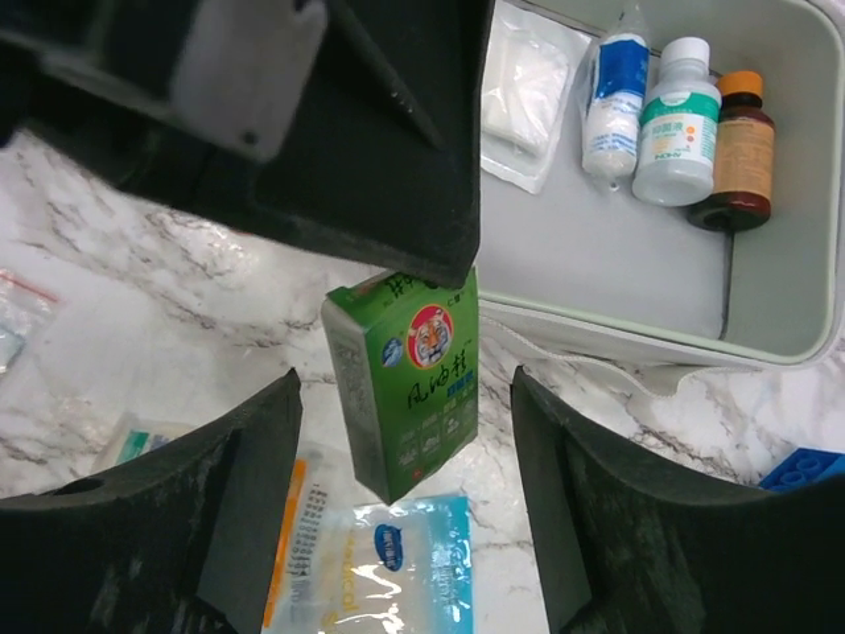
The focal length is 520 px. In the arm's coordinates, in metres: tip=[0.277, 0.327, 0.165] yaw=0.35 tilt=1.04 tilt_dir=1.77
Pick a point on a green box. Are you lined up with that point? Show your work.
Green box: at (400, 333)
Where the gripper would land, going straight down: (404, 388)
Offset right in the picture ≈ -0.010 m
Offset up in the picture ≈ 0.010 m
Picture right, in the arm's axes = (cos(yaw), sin(yaw)) = (cos(0.35), sin(0.35)) = (0.939, 0.343)
Picture up, in the arm's axes = (-sin(yaw), cos(yaw)) = (-0.343, 0.939)
Move = offset right × picture right + offset up × picture up = -0.010 × (0.939, 0.343) + 0.010 × (-0.343, 0.939) = (-0.013, 0.006) m
Goal = tip + move = (0.277, 0.327) + (-0.013, 0.006) = (0.264, 0.333) m
Distance to move = √((-0.013)² + 0.006²) = 0.014 m
Lined up (within 0.02 m)? 0.014 < 0.02, so yes
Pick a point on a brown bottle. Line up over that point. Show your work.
Brown bottle: at (737, 205)
Where the gripper would land, going straight down: (404, 388)
Offset right in the picture ≈ 0.228 m
Offset up in the picture ≈ 0.112 m
Picture right, in the arm's axes = (cos(yaw), sin(yaw)) = (cos(0.35), sin(0.35)) = (0.939, 0.343)
Picture up, in the arm's axes = (-sin(yaw), cos(yaw)) = (-0.343, 0.939)
Move = offset right × picture right + offset up × picture up = 0.228 × (0.939, 0.343) + 0.112 × (-0.343, 0.939) = (0.176, 0.183) m
Goal = tip + move = (0.277, 0.327) + (0.176, 0.183) = (0.453, 0.510) m
Distance to move = √(0.176² + 0.183²) = 0.254 m
Lined up already (within 0.02 m)? 0.254 ≥ 0.02, so no
